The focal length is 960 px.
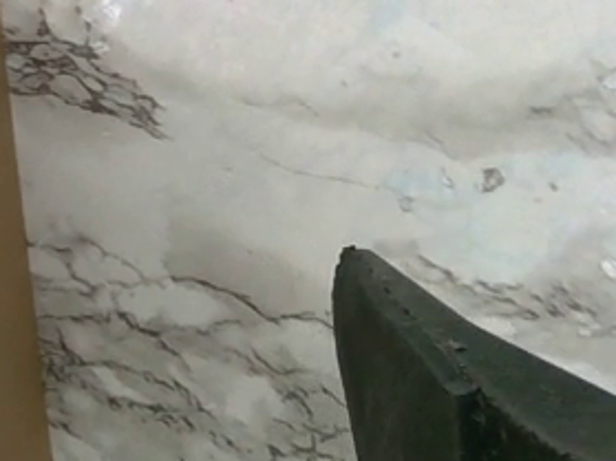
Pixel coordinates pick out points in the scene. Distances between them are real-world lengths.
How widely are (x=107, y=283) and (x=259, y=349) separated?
0.055 metres

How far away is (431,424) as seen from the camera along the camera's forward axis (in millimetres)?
97

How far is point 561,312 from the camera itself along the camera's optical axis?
0.294 metres

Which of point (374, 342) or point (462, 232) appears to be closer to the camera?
point (374, 342)

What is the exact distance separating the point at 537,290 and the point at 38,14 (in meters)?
0.184

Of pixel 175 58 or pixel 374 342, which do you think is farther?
pixel 175 58

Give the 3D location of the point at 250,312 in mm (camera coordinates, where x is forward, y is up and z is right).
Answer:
(308, -26, -19)

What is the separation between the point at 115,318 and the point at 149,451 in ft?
0.144

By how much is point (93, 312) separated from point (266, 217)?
0.218 ft

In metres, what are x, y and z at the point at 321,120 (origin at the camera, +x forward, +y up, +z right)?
(0.303, 0.035, 0.003)

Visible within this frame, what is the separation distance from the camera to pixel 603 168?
291 millimetres

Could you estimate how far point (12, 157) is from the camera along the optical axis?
1.031 feet

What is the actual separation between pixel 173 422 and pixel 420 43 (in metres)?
0.143

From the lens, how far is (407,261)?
30.0cm

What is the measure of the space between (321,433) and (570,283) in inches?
3.41

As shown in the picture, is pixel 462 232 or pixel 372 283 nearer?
pixel 372 283

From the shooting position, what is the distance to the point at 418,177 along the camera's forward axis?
29.9cm

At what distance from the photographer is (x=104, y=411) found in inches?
12.43

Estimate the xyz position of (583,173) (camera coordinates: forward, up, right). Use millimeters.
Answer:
(292, 17, 78)

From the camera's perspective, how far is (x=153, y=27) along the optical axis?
311 millimetres

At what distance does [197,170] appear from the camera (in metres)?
0.309
